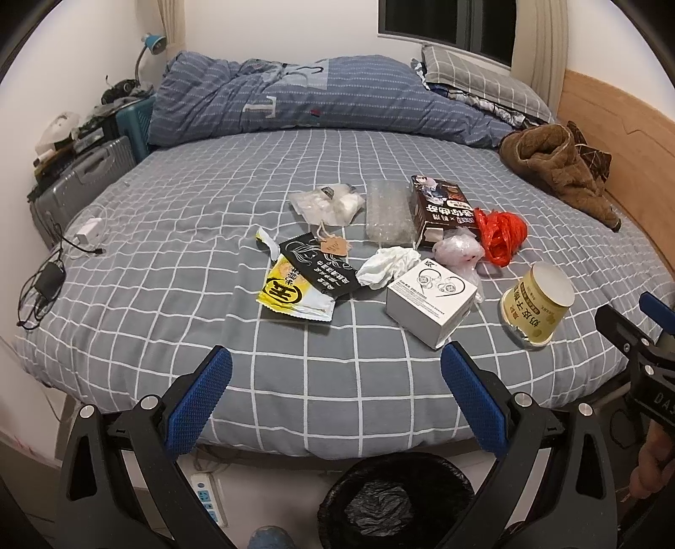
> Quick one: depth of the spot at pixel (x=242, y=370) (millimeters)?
about 221 mm
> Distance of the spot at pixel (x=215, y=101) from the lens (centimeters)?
about 73.0 cm
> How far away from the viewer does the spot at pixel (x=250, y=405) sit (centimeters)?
about 20.8 cm
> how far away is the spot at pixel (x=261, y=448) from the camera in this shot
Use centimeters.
about 21.0 cm
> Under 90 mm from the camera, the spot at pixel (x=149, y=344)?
no
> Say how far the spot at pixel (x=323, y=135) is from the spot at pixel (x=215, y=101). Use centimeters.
about 45.0 cm
